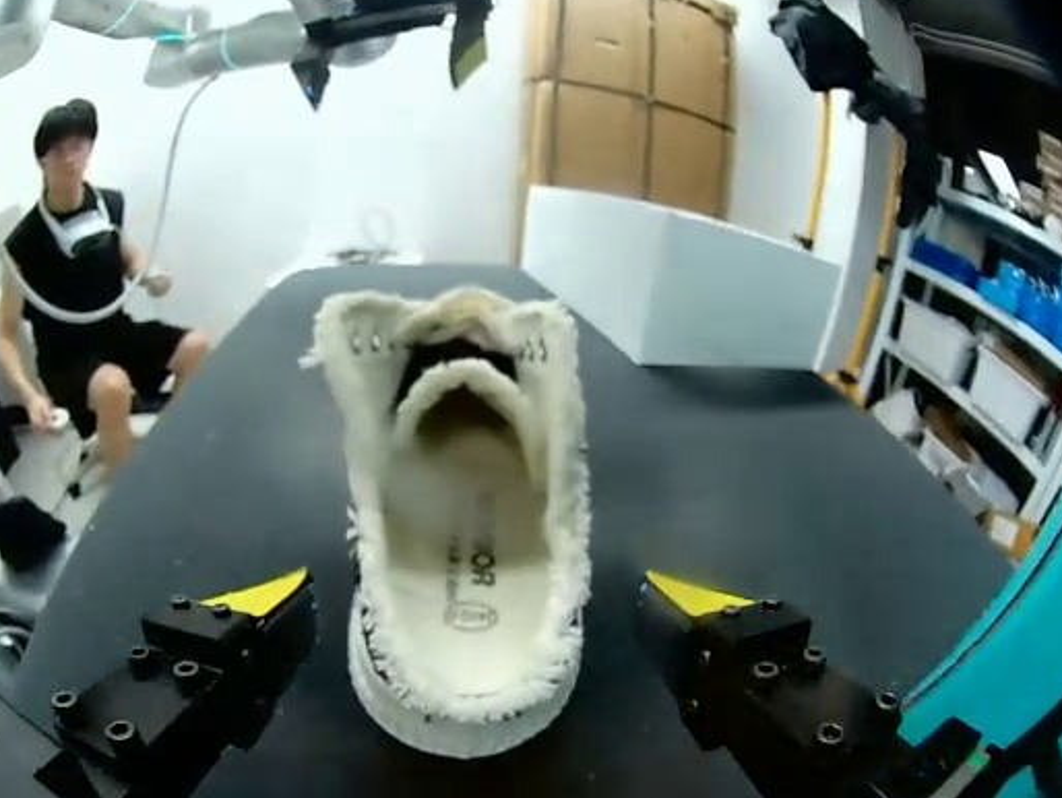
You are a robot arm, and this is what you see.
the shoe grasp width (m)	0.071
